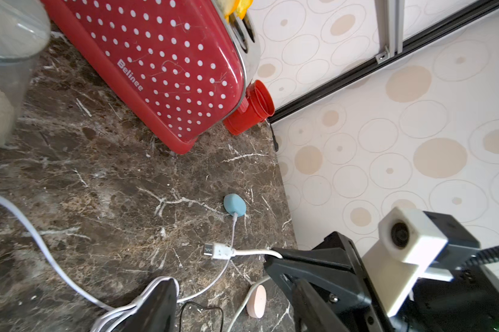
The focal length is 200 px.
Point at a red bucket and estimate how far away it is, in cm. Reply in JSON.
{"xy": [255, 109], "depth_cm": 50.0}
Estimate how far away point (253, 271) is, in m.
0.479
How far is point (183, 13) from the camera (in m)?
0.229
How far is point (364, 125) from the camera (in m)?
0.671
